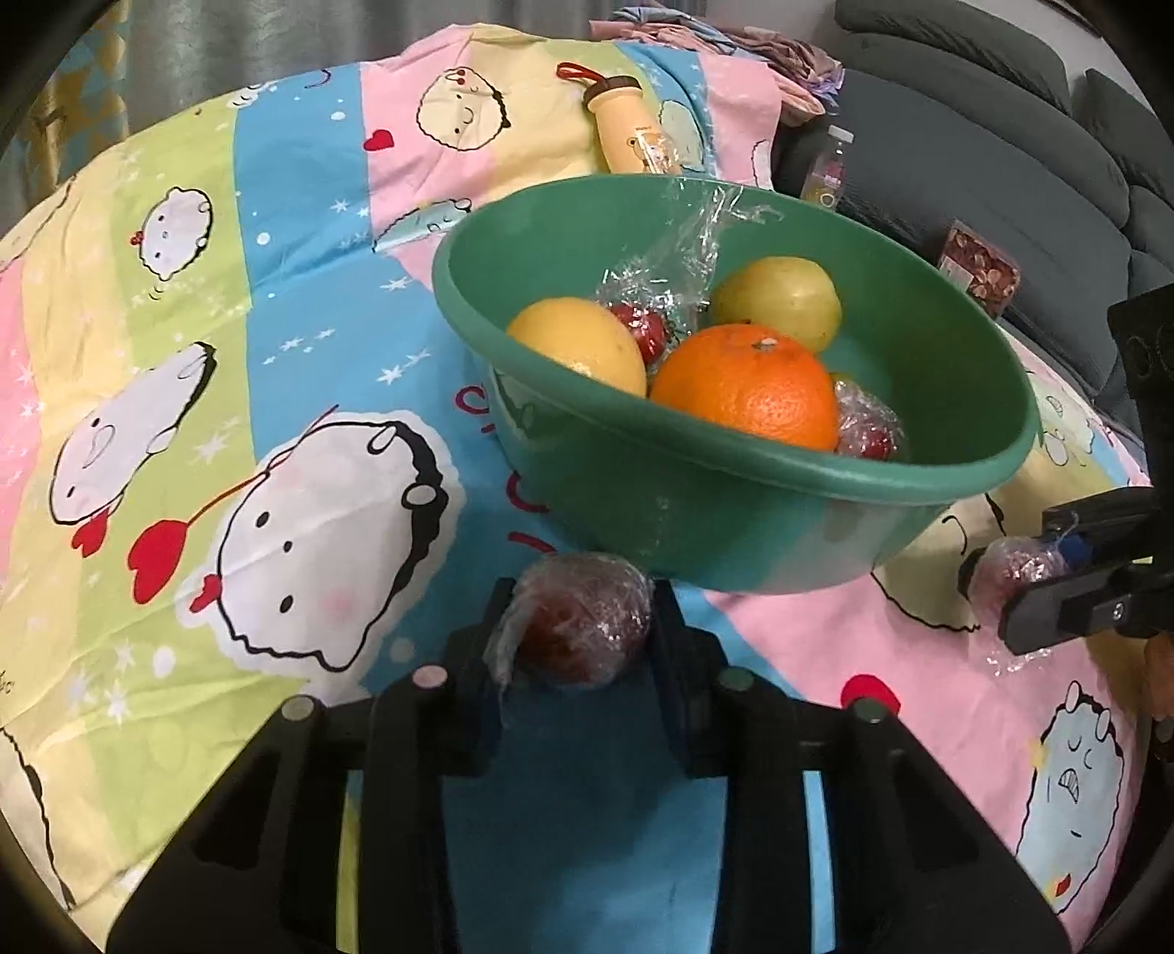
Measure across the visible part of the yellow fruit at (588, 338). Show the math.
Actual span ~ 4.3 cm
Opposite edges: (526, 307), (644, 366)
Apparent span = sqrt((644 - 526)**2 + (366 - 307)**2) = 132 px
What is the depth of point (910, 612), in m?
0.120
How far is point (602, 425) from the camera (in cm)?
7.1
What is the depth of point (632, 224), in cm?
19.3
